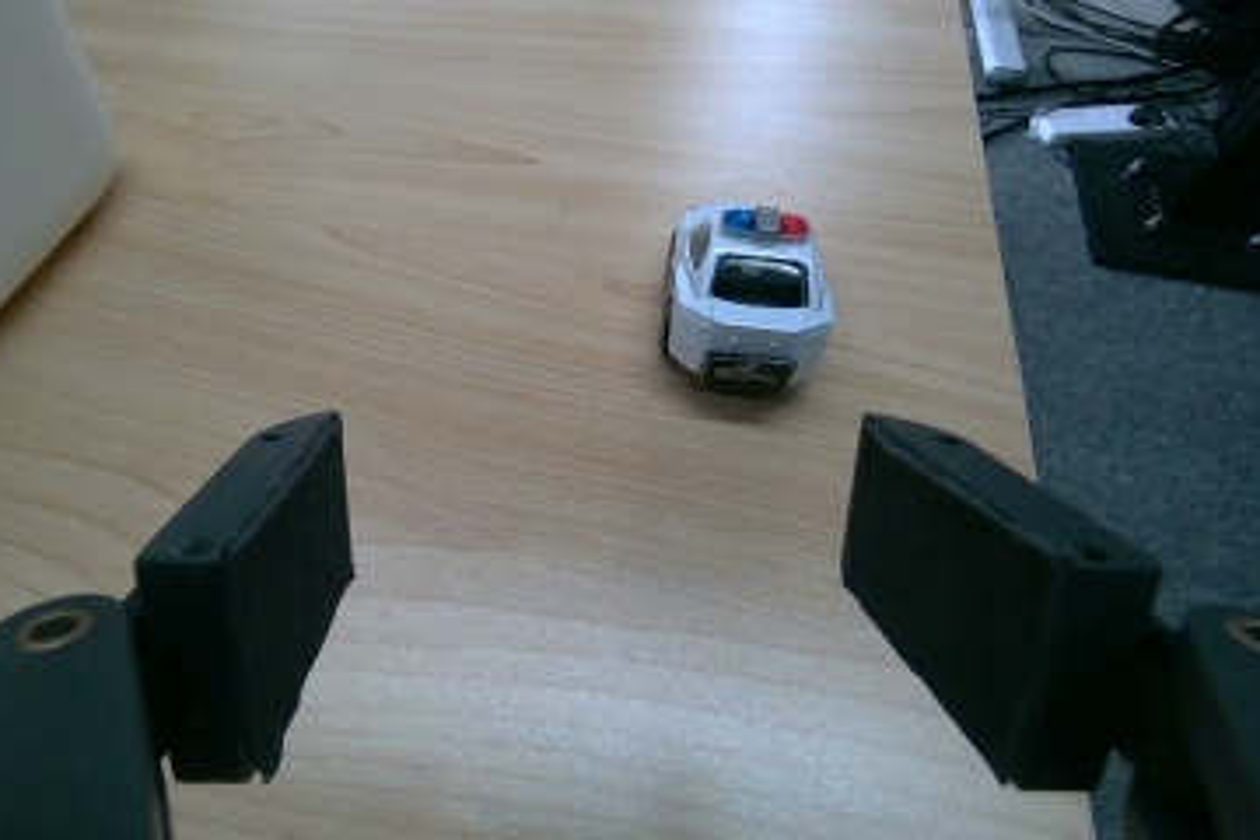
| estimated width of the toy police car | 3.9 centimetres |
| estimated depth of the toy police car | 18.4 centimetres |
